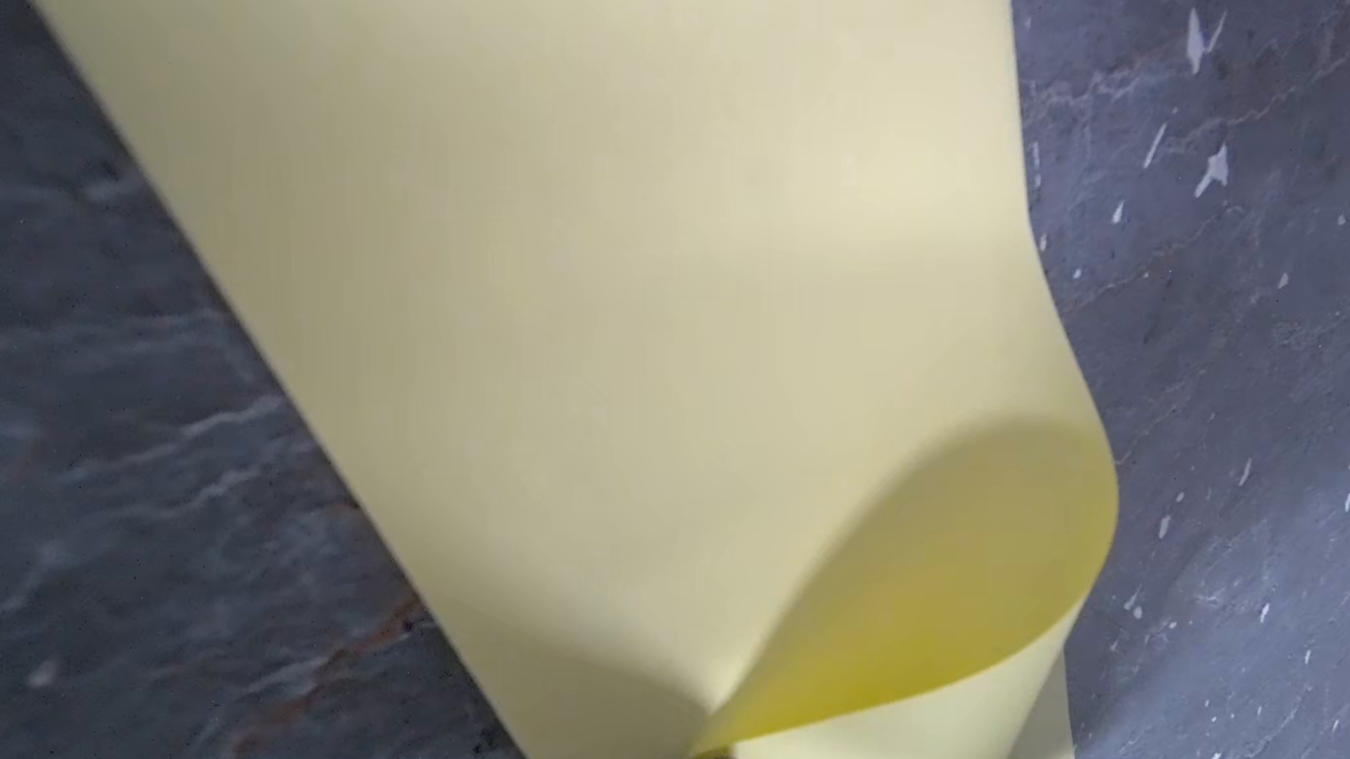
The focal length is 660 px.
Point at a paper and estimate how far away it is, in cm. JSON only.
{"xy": [576, 148], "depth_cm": 6.7}
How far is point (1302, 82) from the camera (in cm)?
13.5
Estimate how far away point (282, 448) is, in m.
0.061
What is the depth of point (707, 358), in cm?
7.9
